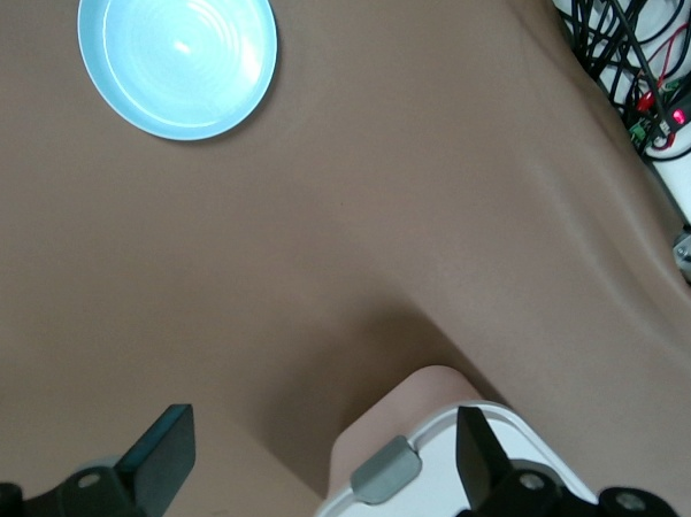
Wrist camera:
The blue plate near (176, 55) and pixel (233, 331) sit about 29.6 centimeters from each other.
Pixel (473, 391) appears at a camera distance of 46.7 centimeters.
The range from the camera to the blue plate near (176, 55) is 44.3 centimeters.
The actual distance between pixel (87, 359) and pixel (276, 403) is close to 22.1 centimeters.
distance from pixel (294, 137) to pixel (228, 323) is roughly 22.1 centimeters
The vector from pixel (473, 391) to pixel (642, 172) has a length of 31.7 centimeters.
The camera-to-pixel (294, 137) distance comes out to 47.1 centimeters.
